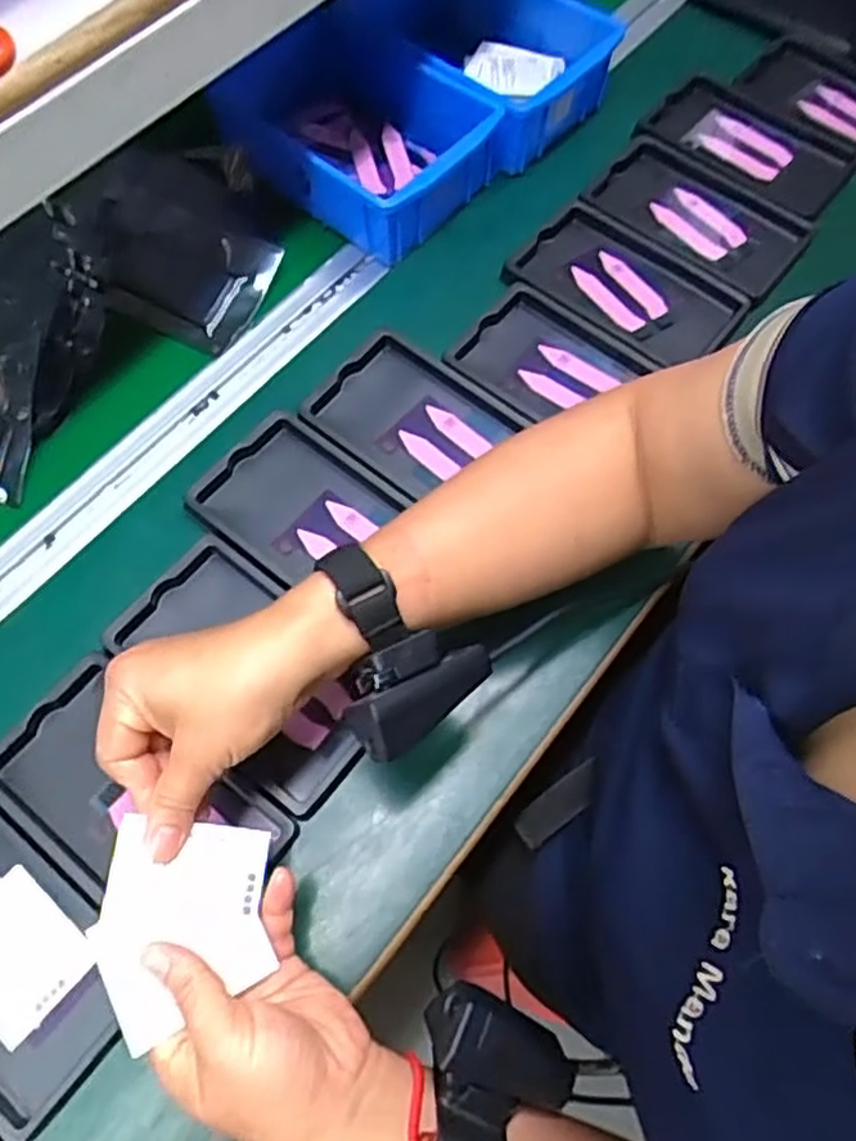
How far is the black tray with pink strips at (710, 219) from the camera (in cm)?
61.7
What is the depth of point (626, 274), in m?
0.58
